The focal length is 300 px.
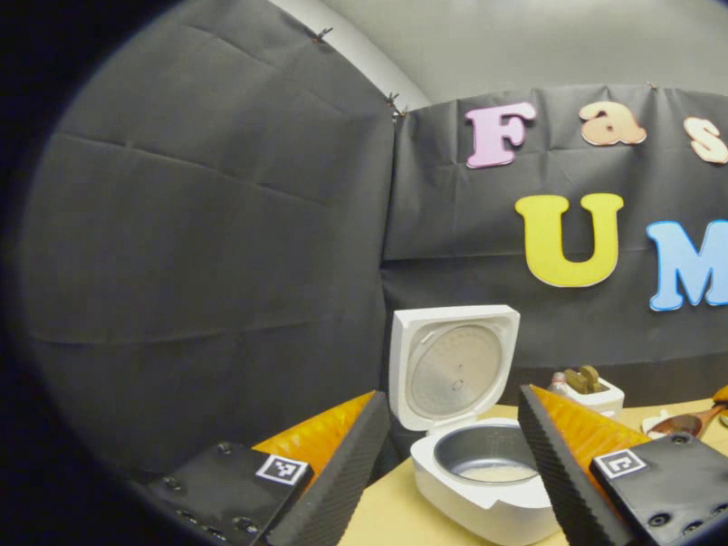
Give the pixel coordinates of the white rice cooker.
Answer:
(485, 480)

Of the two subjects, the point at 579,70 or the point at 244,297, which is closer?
the point at 244,297

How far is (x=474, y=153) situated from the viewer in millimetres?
1008

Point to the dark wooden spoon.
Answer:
[684,424]

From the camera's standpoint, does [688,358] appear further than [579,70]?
No

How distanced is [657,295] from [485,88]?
2846 millimetres

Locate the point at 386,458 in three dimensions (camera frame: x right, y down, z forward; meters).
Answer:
(0.023, 0.873, 0.983)

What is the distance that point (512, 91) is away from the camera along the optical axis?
37.07 inches

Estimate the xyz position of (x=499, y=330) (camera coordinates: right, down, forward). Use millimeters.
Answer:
(249, 125, 490)

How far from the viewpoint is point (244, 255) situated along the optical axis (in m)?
0.69

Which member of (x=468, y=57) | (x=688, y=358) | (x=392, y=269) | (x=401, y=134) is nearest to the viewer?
(x=688, y=358)

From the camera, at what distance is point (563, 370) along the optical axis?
0.69 metres

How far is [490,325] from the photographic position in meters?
0.48

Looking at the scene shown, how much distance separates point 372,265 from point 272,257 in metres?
0.47

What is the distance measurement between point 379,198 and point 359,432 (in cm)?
116.4

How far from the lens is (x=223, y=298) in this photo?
63.4 centimetres

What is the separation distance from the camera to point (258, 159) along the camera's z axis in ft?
2.31

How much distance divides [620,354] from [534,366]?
0.29 m

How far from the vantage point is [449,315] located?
0.44 m
